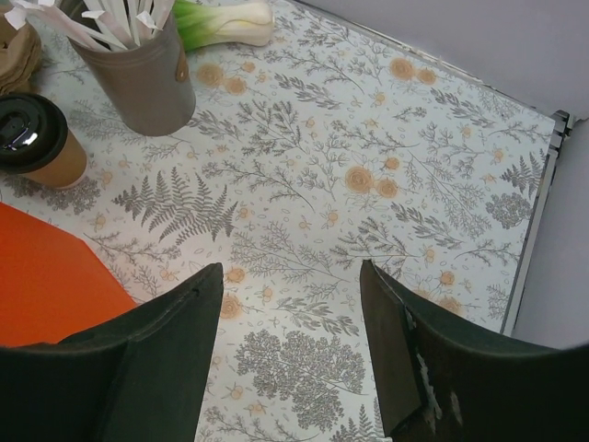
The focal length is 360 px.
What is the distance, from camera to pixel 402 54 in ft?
1.85

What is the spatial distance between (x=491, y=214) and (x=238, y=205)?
1.151ft

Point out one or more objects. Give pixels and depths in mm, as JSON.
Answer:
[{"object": "bag", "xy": [22, 59], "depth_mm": 433}, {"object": "leek", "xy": [221, 18], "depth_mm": 488}]

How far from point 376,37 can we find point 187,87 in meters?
0.32

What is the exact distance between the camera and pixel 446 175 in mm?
513

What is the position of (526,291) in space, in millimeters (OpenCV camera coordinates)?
(319, 91, 492)

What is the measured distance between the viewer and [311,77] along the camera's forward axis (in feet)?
1.76

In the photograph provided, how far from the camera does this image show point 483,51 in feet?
1.76

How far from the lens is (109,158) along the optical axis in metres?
0.47

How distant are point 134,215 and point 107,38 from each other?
0.20 meters

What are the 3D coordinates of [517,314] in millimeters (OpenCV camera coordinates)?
(300, 120, 481)

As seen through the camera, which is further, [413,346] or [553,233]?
[553,233]

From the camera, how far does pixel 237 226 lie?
465 mm

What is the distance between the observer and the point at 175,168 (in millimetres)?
477

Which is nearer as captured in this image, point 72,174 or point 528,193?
point 72,174

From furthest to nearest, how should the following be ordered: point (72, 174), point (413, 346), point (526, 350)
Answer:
point (72, 174) → point (413, 346) → point (526, 350)

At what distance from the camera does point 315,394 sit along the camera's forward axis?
421 mm

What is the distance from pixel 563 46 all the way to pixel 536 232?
0.834 ft
